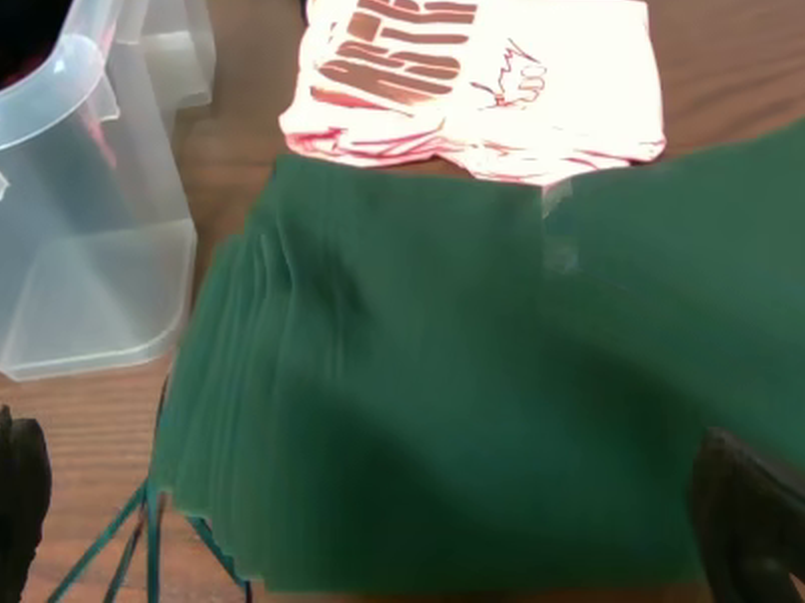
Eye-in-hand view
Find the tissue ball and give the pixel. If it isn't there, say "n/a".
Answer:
n/a
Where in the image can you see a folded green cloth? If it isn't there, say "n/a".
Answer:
x=553, y=363
